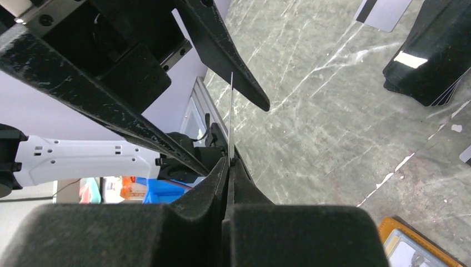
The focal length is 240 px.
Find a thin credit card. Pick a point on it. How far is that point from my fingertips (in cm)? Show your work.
Where the fingertips would meet: at (230, 162), depth ≈ 14.9 cm
Thin credit card: at (380, 13), depth ≈ 25.5 cm
Ahead = object depth − fingertip depth = 25.5 − 14.9 = 10.6 cm
Right of the fingertips ≈ 15.6 cm
Down from the fingertips ≈ -14.6 cm
Total distance = √(ahead² + right² + down²) = √(10.6² + 15.6² + (-14.6)²) = 23.9 cm
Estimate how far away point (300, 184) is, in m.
0.338
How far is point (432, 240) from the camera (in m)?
0.204
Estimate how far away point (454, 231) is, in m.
0.192
